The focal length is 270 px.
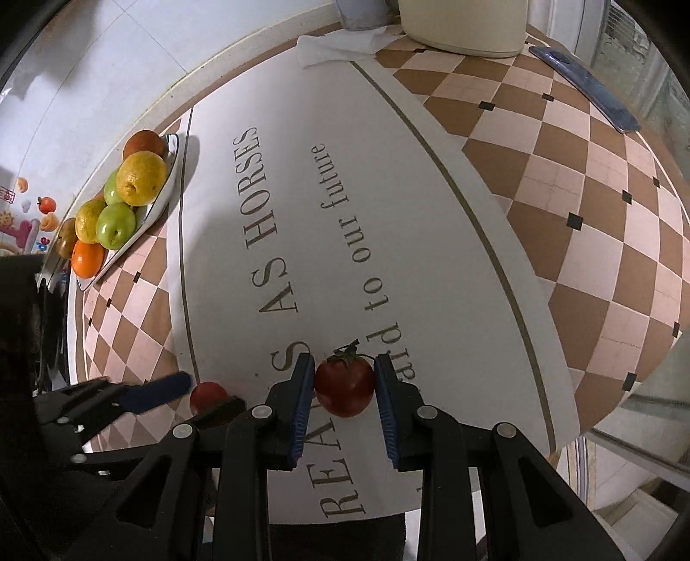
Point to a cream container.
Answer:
(464, 26)

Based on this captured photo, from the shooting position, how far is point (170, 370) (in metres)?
0.19

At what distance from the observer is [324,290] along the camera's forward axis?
0.536ft

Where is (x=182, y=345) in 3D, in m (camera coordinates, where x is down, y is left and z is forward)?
(0.044, 0.133, 0.189)

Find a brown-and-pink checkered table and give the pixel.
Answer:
[581, 194]

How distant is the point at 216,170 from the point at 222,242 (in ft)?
0.29

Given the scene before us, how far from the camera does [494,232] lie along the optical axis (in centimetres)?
14.1

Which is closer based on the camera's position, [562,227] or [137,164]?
[562,227]

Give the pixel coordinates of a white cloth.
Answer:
(340, 47)

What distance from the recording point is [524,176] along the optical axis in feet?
0.46

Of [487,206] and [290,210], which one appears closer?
[487,206]

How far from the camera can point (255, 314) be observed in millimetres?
174

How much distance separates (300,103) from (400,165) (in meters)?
0.14

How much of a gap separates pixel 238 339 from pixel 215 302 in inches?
1.45

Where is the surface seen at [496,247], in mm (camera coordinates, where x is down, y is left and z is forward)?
(-27, -92, 139)

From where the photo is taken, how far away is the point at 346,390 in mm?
109

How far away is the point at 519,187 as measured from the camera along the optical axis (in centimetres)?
14.0

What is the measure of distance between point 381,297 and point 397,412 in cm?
8.1

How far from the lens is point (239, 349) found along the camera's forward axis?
0.17 metres

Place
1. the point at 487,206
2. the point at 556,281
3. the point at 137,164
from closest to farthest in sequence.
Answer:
1. the point at 556,281
2. the point at 487,206
3. the point at 137,164
